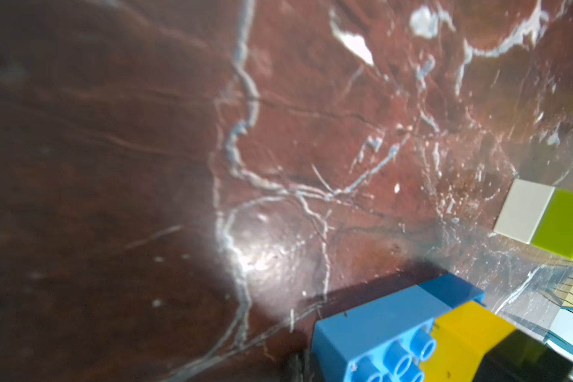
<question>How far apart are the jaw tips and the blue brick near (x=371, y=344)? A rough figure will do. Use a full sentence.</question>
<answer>Measured from the fingertips, the blue brick near (x=371, y=344) is 0.03 meters away.</answer>
